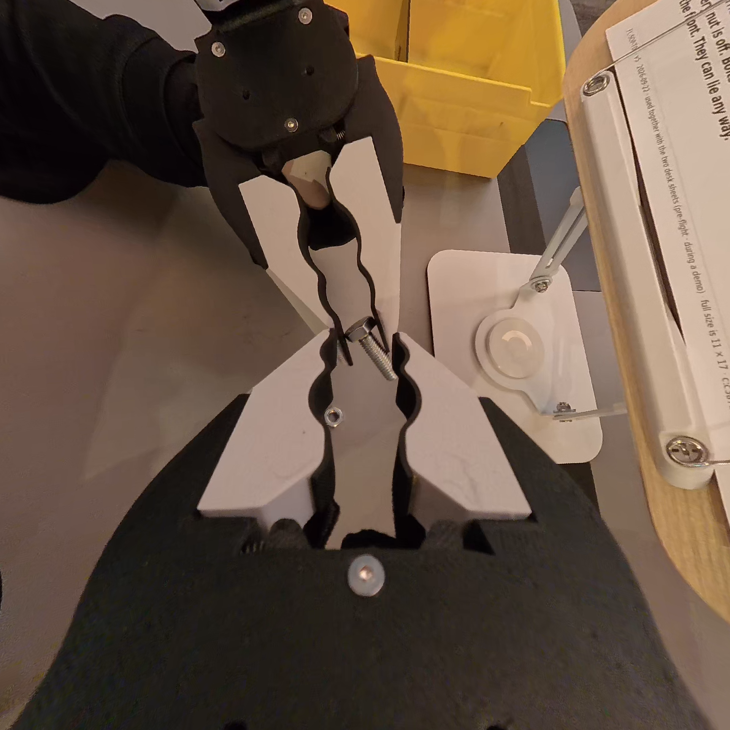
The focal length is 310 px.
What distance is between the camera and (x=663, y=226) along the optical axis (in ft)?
0.480

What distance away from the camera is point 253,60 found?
0.134m

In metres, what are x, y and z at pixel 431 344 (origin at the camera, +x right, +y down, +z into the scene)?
(0.068, -0.021, 0.310)

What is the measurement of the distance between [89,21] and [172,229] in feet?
0.448

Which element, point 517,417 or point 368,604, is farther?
point 517,417

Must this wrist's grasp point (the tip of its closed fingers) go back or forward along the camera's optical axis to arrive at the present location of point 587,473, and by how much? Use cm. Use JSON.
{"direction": "forward", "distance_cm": 14.6}

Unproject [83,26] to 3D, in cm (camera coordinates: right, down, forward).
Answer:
(-18.9, -22.7, 20.5)

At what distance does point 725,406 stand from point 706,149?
12.1 cm

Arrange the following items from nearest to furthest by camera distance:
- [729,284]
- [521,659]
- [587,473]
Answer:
[521,659]
[729,284]
[587,473]

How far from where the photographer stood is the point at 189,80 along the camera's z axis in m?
0.208

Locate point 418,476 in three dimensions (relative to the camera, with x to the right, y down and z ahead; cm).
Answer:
(1.2, 2.6, 7.0)

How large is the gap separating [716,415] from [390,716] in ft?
0.540

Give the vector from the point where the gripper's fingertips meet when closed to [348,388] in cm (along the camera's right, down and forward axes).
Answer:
(-1.6, 3.7, 13.4)

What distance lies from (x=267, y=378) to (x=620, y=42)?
0.272 metres

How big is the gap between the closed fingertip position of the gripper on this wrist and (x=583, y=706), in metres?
0.131

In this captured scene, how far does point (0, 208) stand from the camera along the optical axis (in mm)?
280

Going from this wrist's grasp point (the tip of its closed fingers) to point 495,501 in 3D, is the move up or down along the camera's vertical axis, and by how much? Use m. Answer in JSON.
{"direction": "down", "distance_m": 0.043}

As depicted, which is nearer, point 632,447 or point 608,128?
point 608,128

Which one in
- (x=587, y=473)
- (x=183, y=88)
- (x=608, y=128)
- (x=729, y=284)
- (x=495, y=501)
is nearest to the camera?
(x=495, y=501)

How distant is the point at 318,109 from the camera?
0.449 feet

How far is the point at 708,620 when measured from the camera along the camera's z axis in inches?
11.02

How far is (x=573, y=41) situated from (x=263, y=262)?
0.653 meters

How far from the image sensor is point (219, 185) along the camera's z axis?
0.479 ft

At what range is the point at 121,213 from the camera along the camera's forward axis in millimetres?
296

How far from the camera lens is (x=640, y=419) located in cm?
14.4

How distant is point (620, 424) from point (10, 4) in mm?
590

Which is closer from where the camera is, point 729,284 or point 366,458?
point 729,284
